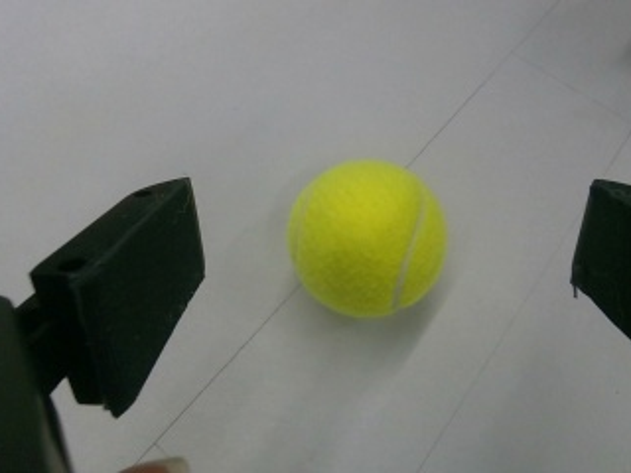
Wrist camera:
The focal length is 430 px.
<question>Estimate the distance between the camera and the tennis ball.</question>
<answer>6.1 inches</answer>
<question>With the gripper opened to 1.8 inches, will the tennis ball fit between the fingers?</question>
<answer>no</answer>
